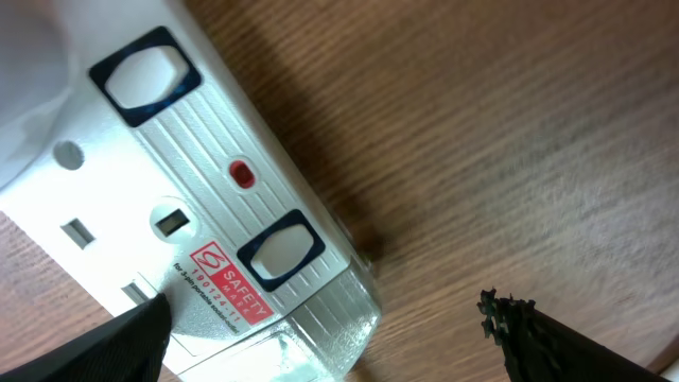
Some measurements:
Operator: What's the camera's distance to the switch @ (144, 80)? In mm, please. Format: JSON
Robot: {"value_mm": 79}
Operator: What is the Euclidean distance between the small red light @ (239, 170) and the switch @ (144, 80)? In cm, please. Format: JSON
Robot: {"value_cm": 3}
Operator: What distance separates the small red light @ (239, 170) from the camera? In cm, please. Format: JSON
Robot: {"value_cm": 9}
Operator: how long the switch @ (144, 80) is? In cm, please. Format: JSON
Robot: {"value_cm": 2}
